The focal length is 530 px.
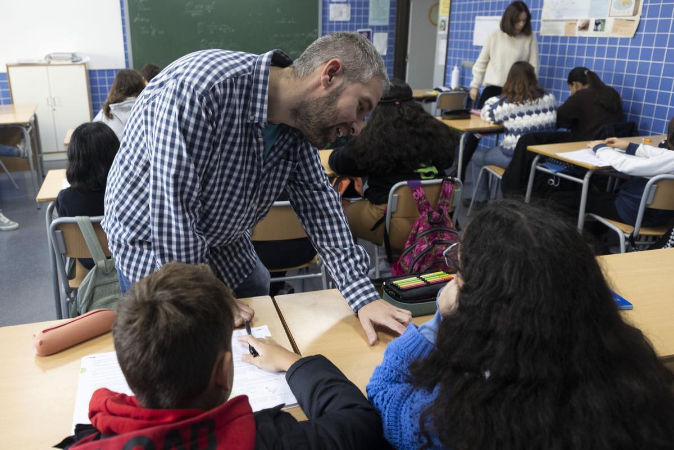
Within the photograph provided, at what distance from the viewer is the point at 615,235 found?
4117mm

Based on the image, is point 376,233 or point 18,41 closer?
point 376,233

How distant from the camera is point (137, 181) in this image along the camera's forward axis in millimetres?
1220

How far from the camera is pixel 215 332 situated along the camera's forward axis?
0.81 meters

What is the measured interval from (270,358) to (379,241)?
72.6 inches

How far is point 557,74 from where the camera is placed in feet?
17.2

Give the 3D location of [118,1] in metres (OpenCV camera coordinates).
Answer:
(-2.52, -2.57, 6.16)

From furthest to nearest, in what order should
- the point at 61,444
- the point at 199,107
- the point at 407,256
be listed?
1. the point at 407,256
2. the point at 199,107
3. the point at 61,444

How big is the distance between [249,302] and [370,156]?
1453 millimetres

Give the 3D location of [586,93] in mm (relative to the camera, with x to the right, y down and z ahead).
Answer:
(2011, -1057, 4301)

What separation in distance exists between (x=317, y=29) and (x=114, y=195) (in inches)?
246

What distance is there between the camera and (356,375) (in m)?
1.23

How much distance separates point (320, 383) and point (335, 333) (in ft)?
1.03

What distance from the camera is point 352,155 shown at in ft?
9.49

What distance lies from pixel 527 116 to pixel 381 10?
3.78 m

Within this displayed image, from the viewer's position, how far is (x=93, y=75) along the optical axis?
6.29 m

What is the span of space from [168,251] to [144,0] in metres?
5.84

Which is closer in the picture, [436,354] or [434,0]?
[436,354]

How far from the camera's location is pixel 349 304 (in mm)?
1472

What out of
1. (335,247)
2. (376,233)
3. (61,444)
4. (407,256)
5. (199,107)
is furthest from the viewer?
(376,233)

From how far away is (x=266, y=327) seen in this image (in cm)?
137

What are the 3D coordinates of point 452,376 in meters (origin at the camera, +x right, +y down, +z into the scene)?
(0.19, 0.25, 0.89)

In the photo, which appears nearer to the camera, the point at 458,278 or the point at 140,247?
the point at 458,278
